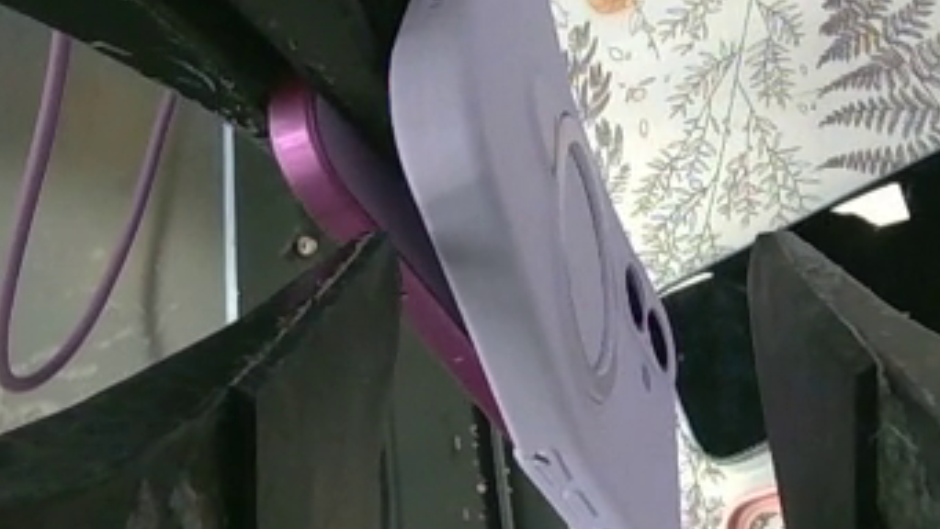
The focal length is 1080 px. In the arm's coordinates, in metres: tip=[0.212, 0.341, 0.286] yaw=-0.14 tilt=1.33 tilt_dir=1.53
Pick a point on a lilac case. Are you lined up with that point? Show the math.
Lilac case: pixel (514, 84)
Spot straight below the gripper: (885, 482)
Gap right in the picture ≈ -0.007 m
Gap up in the picture ≈ 0.027 m
Picture right, in the arm's axes = (cos(yaw), sin(yaw)) = (cos(-0.14), sin(-0.14)) = (0.990, -0.140)
Picture up, in the arm's axes = (-sin(yaw), cos(yaw)) = (0.140, 0.990)
Move = gap right × picture right + gap up × picture up = -0.007 × (0.990, -0.140) + 0.027 × (0.140, 0.990) = (-0.003, 0.028) m
Goal = tip + move = (0.212, 0.341) + (-0.003, 0.028) = (0.209, 0.369) m
Length of the move = √((-0.003)² + 0.028²) = 0.028 m
Lined up (within 0.02 m)? 0.028 ≥ 0.02, so no
